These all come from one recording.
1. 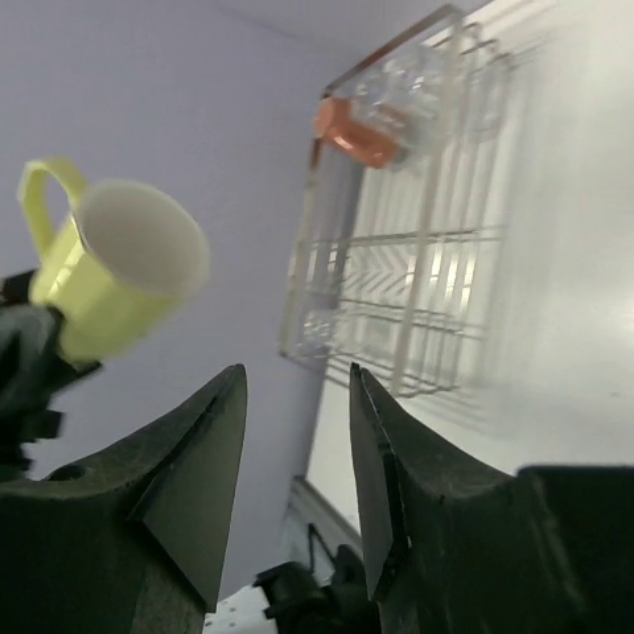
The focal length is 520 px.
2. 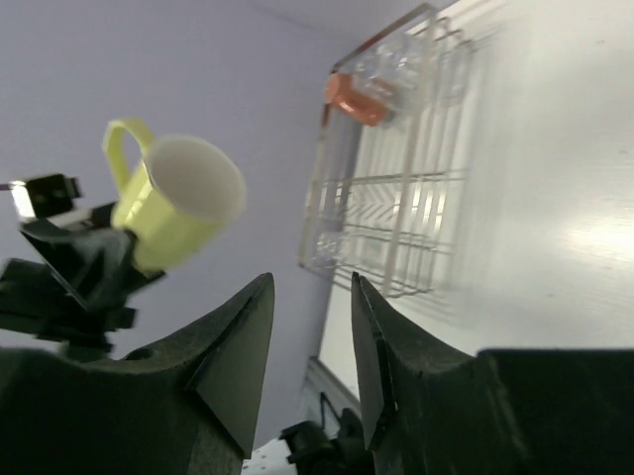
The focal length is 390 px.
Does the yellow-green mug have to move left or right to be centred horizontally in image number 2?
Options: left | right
right
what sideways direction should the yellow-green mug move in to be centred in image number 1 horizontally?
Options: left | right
right
